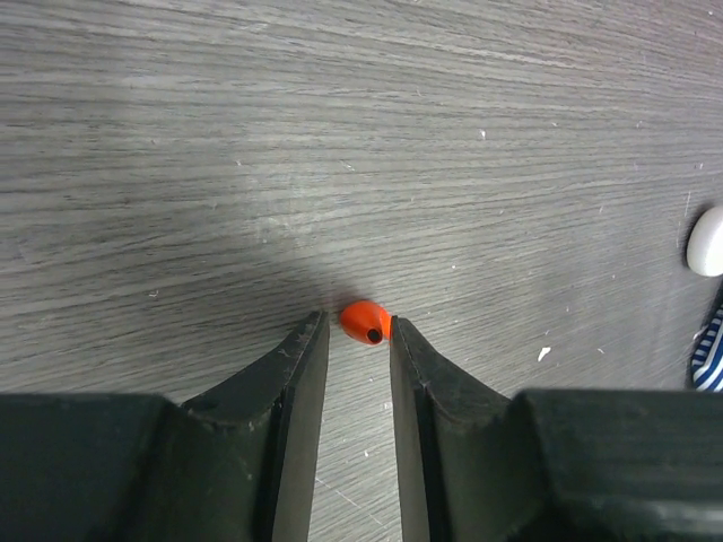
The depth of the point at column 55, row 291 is 10.6 cm.
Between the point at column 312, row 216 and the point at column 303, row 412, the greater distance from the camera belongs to the point at column 312, row 216.
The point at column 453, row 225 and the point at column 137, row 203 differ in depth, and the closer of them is the point at column 137, row 203.
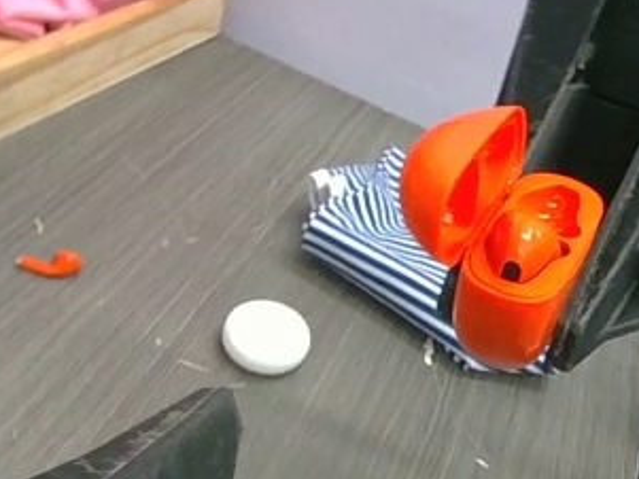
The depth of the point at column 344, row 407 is 46.8 cm.
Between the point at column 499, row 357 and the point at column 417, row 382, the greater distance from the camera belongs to the point at column 417, row 382.
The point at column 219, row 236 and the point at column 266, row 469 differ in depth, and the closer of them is the point at column 266, row 469.
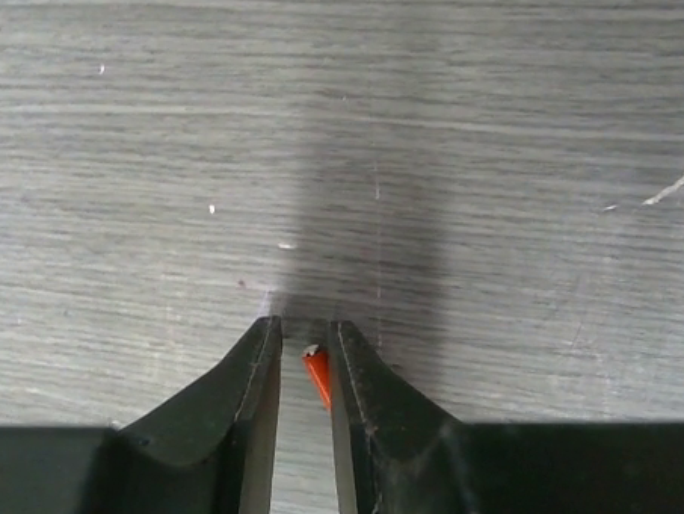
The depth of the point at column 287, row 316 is 15.3 cm.
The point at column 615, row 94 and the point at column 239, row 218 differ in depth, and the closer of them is the point at column 615, row 94.
